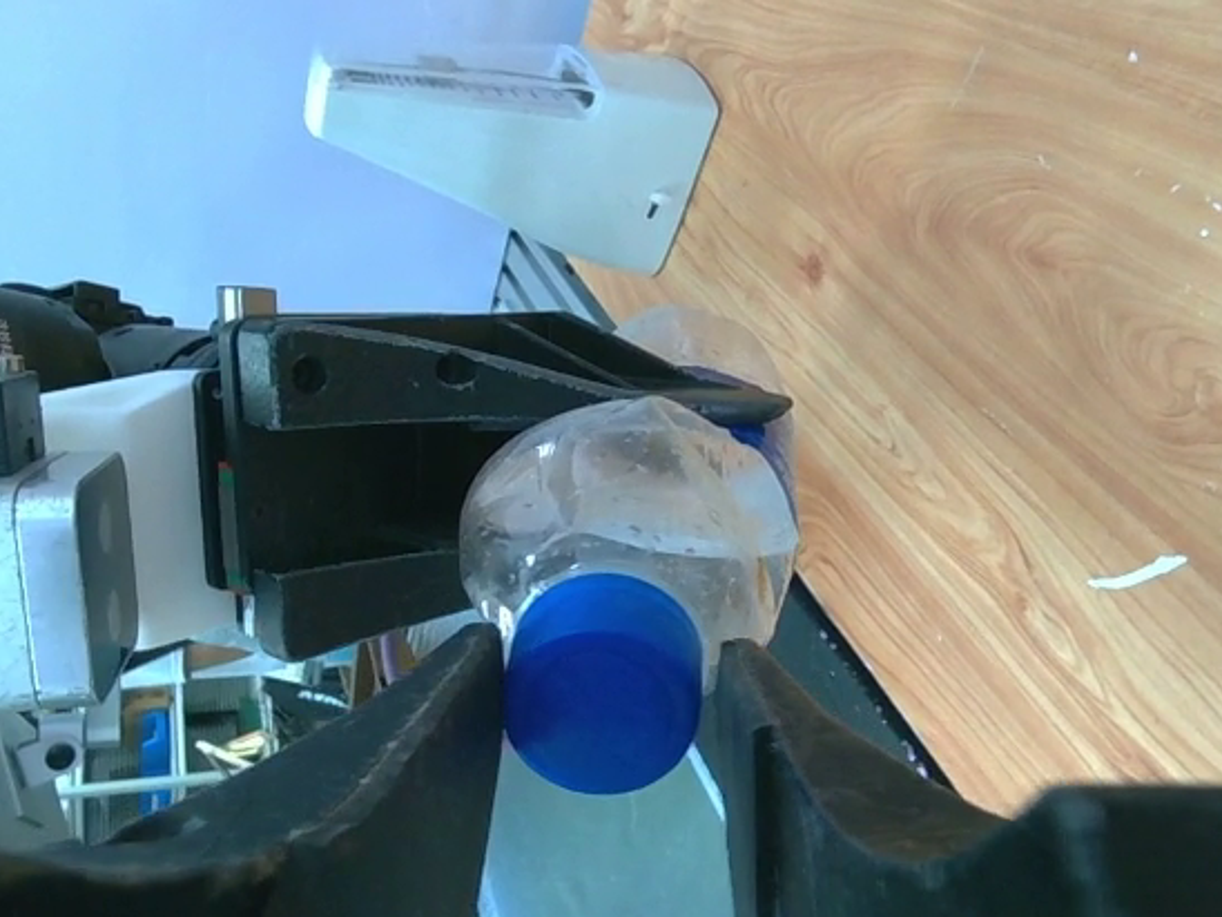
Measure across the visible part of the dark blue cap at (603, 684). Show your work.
True span ≈ 3.2 cm
Edge pixels: (603, 572), (603, 793)
Span in the image = 793 − 572 = 221 px
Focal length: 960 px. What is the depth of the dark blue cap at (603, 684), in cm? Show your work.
Depth = focal length × true span ÷ span in the image = 960 × 3.2 ÷ 221 = 13.9 cm
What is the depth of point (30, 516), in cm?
15.8
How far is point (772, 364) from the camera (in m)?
0.458
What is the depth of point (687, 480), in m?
0.175
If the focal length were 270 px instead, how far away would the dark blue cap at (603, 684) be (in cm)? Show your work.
Depth = focal length × true span ÷ span in the image = 270 × 3.2 ÷ 221 = 3.9 cm
